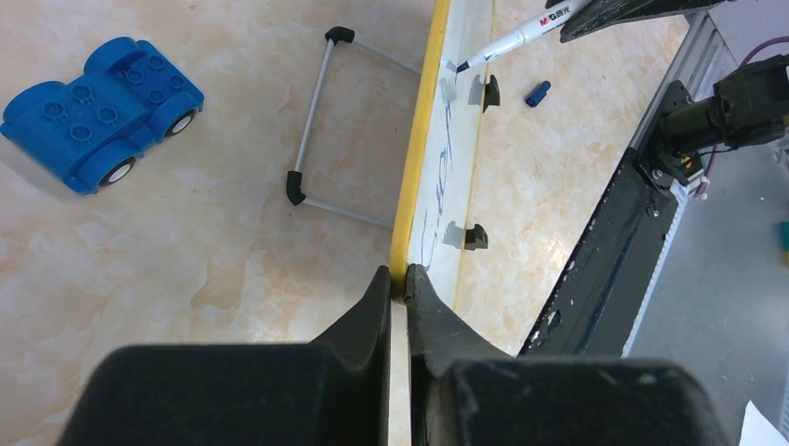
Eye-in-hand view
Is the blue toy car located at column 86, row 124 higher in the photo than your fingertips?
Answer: Yes.
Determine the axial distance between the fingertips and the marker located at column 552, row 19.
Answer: 11.9 cm forward.
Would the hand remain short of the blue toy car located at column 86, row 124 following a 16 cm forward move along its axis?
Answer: no
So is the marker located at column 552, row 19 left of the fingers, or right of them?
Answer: Right, as far as I can tell.
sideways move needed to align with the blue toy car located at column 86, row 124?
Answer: From here, 16.9 cm left.
